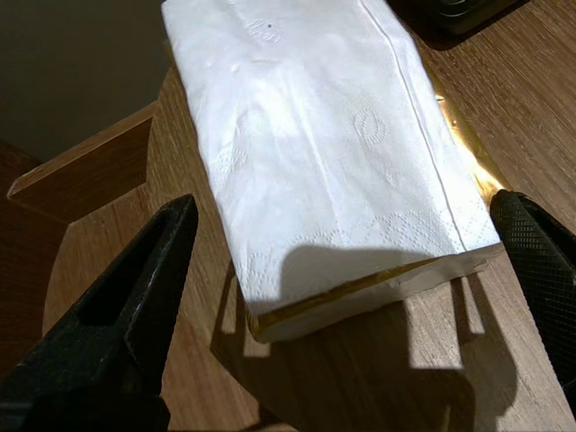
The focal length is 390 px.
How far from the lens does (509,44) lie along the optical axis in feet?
0.681

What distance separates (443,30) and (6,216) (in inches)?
13.62

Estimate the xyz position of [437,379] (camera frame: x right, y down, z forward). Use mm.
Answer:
(62, 68, 158)

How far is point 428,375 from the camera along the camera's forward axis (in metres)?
0.159

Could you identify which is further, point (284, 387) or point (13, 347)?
point (13, 347)

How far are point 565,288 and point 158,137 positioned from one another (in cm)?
22.2

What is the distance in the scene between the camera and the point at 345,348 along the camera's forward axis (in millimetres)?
171

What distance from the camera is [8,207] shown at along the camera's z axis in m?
0.318

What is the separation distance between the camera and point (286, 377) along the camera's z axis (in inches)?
6.78

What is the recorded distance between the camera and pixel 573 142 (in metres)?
0.180

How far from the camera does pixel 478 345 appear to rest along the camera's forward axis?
0.159 m

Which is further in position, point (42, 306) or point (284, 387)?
point (42, 306)

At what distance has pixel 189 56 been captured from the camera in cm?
17.3

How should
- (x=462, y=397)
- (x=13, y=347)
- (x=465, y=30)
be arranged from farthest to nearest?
1. (x=13, y=347)
2. (x=465, y=30)
3. (x=462, y=397)

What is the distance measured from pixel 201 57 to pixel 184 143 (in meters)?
0.071

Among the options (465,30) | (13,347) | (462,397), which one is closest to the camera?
(462,397)

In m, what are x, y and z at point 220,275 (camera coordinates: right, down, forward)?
(-0.034, 0.030, 0.197)

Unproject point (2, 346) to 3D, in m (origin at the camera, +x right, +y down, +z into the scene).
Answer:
(-0.217, 0.099, 0.302)

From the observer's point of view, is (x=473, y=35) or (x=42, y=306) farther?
(x=42, y=306)

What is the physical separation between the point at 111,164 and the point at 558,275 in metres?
0.324

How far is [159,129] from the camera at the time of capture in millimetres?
242
